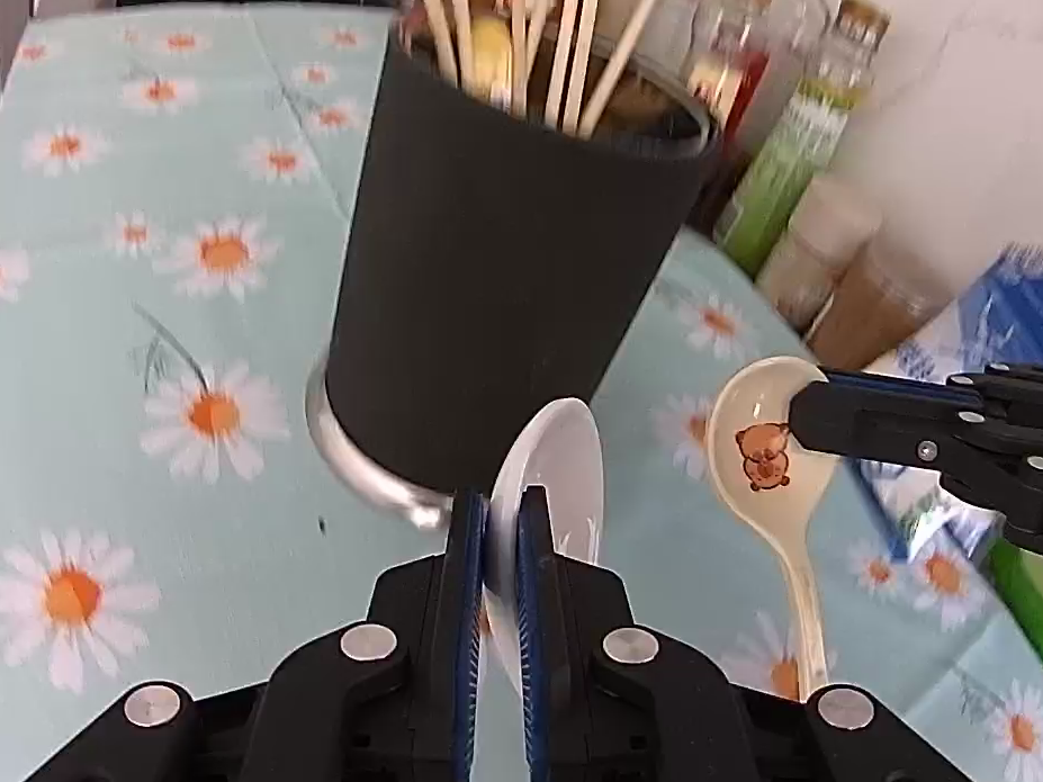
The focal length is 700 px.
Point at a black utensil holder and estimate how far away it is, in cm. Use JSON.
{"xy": [503, 251], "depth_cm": 18.6}
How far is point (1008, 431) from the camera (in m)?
0.13
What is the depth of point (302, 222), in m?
0.37
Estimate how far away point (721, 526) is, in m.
0.30
